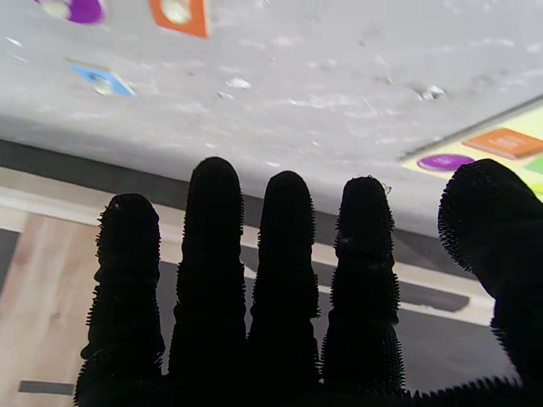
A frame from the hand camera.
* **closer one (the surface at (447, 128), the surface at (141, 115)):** the surface at (447, 128)
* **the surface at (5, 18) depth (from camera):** 20 cm
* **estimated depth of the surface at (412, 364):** 68 cm
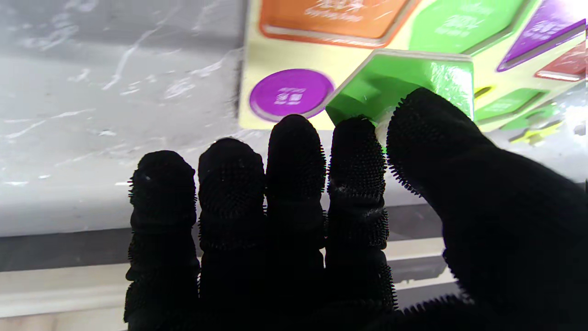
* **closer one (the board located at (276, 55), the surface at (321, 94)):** the board located at (276, 55)
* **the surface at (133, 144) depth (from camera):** 18 cm
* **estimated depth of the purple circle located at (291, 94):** 14 cm
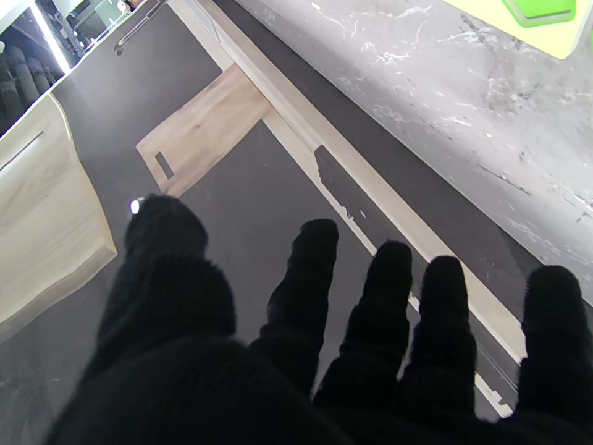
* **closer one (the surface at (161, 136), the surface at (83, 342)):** the surface at (83, 342)
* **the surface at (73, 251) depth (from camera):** 68 cm
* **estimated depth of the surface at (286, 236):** 60 cm
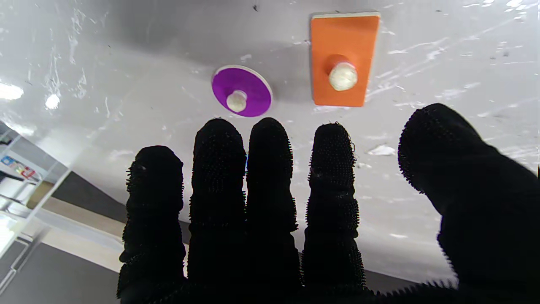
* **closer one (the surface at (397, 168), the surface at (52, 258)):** the surface at (397, 168)
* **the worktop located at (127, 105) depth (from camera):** 21 cm
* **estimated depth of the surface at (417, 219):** 24 cm
